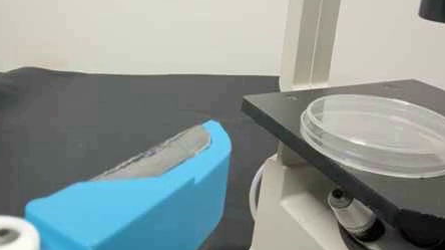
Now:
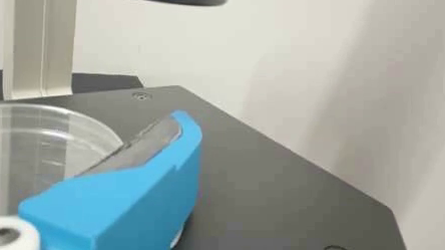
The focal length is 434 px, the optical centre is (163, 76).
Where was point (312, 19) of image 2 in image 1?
out of view
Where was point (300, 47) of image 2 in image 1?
out of view
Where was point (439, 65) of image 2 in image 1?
out of view
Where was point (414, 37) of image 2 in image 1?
out of view
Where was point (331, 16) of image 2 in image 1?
out of view
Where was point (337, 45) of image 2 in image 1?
out of view
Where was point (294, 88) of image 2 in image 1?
out of view
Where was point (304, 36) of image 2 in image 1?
out of view
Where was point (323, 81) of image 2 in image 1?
out of view
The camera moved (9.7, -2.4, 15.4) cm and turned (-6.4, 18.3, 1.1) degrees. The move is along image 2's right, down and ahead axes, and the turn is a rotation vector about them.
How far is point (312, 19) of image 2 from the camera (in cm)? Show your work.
Match in image 1: out of view, so can't triangulate
Depth ≈ 42.3 cm
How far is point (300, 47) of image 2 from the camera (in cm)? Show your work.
Match in image 1: out of view, so can't triangulate
Depth ≈ 43.6 cm
